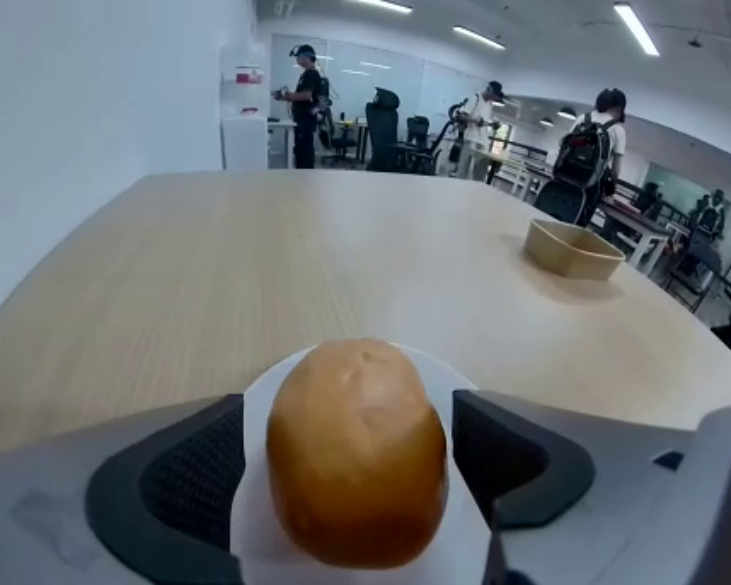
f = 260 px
Prompt: am i right that point (537, 376) is further from camera than point (437, 282)
Response: No

Prompt: am i right that the shallow beige tray seen at (573, 249) is further from camera than point (210, 256)
Response: Yes

Prompt: am i right that point (367, 239) is further from camera than point (278, 72)
Response: No

Prompt: am i right that point (351, 87) is further from camera than point (341, 292)
Response: Yes

